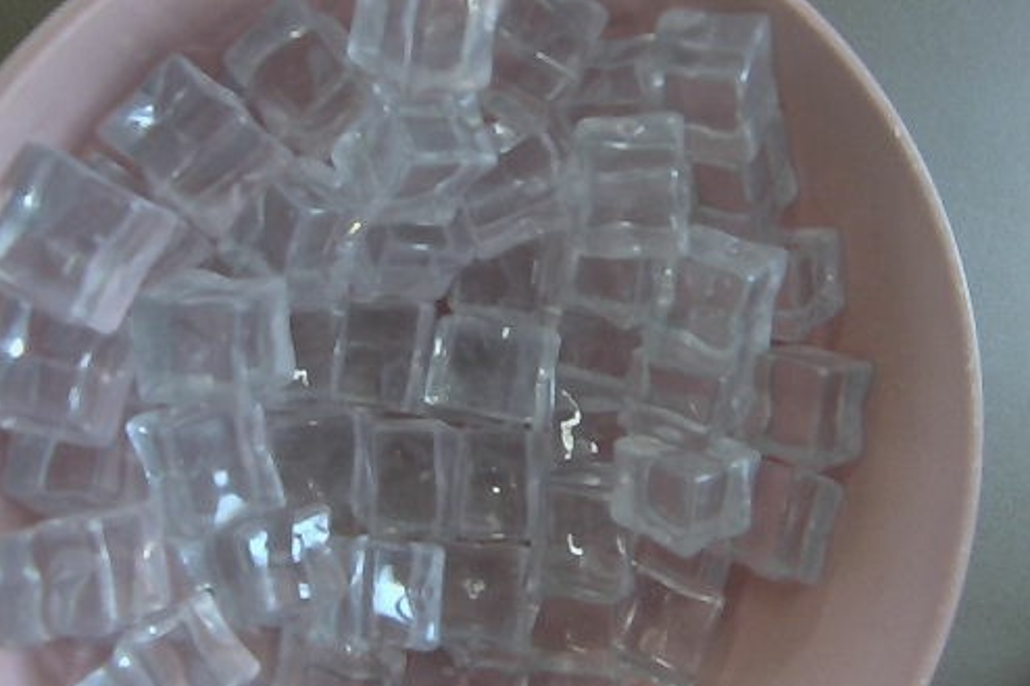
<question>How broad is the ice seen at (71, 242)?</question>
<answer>2.5cm</answer>
